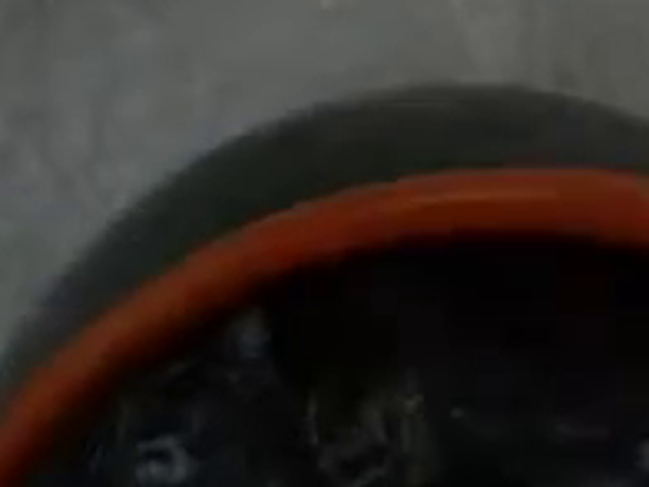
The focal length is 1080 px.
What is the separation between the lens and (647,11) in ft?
0.573

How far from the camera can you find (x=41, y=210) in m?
0.176

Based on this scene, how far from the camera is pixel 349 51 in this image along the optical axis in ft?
0.573

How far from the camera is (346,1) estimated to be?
17.4 centimetres

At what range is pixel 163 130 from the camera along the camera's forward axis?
0.574 ft

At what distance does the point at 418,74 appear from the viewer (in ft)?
0.573

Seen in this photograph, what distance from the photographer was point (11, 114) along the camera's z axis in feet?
0.573
